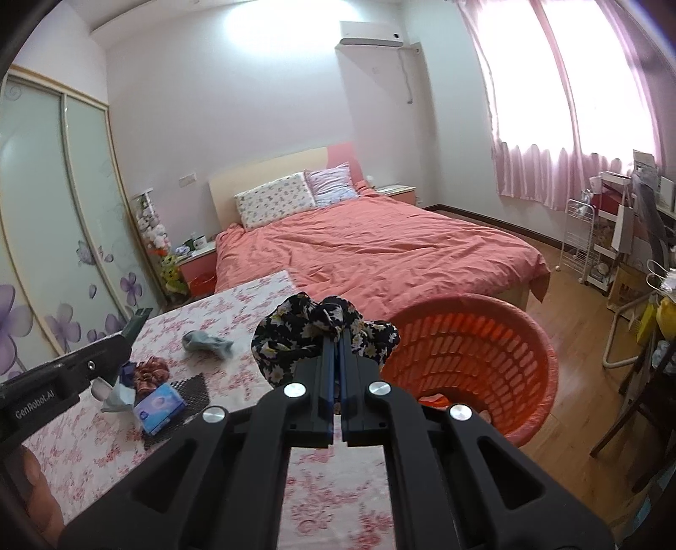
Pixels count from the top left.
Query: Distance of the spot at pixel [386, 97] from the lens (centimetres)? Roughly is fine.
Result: 242 cm
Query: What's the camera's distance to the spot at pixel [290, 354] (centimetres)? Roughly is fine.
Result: 12 cm
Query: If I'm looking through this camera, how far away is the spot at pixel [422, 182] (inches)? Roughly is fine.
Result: 117 in
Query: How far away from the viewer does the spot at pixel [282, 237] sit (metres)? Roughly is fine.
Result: 1.78 m
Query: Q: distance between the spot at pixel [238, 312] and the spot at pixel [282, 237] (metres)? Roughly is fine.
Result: 1.36 m
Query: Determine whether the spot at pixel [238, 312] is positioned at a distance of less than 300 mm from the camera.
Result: No
